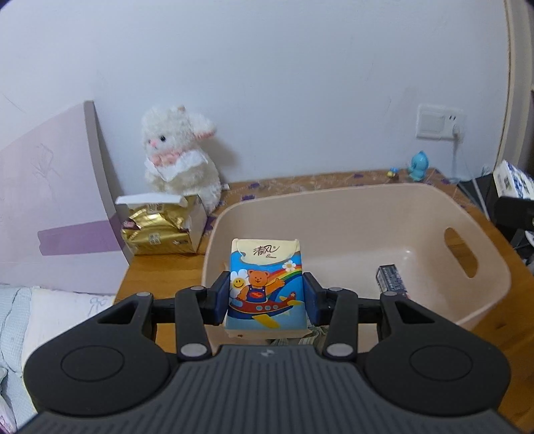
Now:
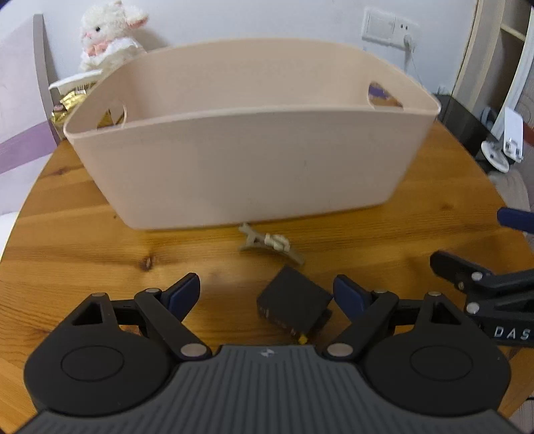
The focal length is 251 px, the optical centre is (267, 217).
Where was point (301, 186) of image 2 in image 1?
hidden
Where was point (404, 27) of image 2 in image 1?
[452, 118]
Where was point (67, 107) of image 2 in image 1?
[140, 226]
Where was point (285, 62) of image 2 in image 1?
[372, 209]
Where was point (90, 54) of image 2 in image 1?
[156, 164]
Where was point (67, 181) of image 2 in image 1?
hidden
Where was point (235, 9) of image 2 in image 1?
[300, 118]
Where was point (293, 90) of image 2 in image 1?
[377, 233]
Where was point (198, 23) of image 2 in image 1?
[263, 133]
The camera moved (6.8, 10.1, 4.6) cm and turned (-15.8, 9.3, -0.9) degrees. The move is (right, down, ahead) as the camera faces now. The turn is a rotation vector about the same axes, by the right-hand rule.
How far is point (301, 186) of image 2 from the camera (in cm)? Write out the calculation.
Same point in image 1: hidden, so can't triangulate
Depth by eye ≈ 18.3 cm
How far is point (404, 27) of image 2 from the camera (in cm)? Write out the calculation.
Same point in image 1: (452, 118)
Lens distortion: too large to triangulate
Depth by eye ≈ 44.2 cm
